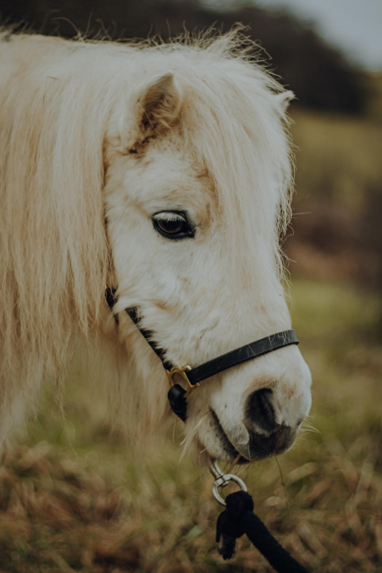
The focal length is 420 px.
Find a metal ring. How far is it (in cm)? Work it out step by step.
Location: (224, 483)
Endpoints: (212, 493), (240, 478)
Size in pixels = √((240 - 212)² + (493 - 478)²) = 32 px
Actual size ≈ 3.2 cm
Distance from the camera = focal length × actual size / size in pixels = 420 × 3.2 / 32 = 42.0 cm
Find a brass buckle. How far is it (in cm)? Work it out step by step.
Location: (183, 376)
Endpoints: (165, 368), (194, 390)
Size in pixels = √((194 - 165)² + (390 - 368)²) = 36 px
Actual size ≈ 3.6 cm
Distance from the camera = focal length × actual size / size in pixels = 420 × 3.6 / 36 = 42.0 cm
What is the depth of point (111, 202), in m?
0.448
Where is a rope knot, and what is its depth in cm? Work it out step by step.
Location: (233, 522)
Endpoints: (223, 558), (242, 491)
Size in pixels = √((242 - 223)² + (558 - 491)²) = 70 px
Actual size ≈ 6.9 cm
Distance from the camera = focal length × actual size / size in pixels = 420 × 6.9 / 70 = 41.4 cm
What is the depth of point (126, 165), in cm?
44.1
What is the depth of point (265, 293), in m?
0.412
